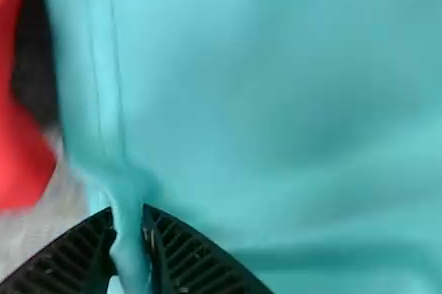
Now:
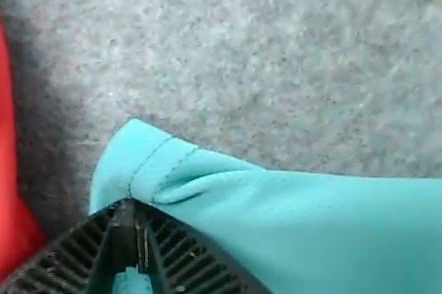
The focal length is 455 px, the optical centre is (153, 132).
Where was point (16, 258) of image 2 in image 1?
on the gripper
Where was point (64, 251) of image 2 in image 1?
on the gripper
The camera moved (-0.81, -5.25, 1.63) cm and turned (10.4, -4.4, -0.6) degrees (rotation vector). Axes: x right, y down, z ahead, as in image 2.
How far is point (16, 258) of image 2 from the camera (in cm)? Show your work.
Same point in image 1: it moves with the camera, so can't triangulate
Depth ≈ 10.5 cm
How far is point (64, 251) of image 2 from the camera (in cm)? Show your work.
Same point in image 1: it moves with the camera, so can't triangulate
Depth ≈ 10.1 cm
